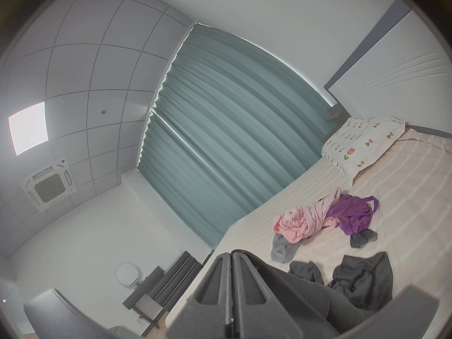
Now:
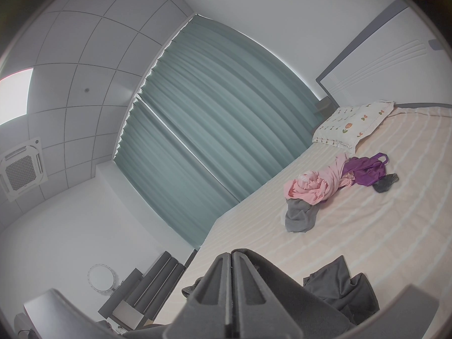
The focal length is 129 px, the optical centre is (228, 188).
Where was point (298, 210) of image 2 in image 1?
[280, 244]
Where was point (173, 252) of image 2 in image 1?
[192, 252]
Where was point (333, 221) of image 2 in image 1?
[305, 261]
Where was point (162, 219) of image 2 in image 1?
[183, 221]
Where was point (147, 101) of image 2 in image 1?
[161, 115]
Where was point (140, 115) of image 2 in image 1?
[157, 127]
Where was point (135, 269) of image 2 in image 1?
[158, 266]
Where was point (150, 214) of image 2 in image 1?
[172, 216]
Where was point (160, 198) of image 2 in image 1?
[181, 203]
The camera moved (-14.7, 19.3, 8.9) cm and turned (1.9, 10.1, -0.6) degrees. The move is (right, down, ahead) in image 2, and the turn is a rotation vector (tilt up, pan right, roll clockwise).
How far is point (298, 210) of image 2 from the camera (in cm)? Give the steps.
In image 1: (280, 244)
Lens distortion: too large to triangulate
Depth by eye: about 49.2 cm
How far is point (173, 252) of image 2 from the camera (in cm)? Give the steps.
In image 1: (192, 252)
Lens distortion: too large to triangulate
Depth by eye: about 231.9 cm
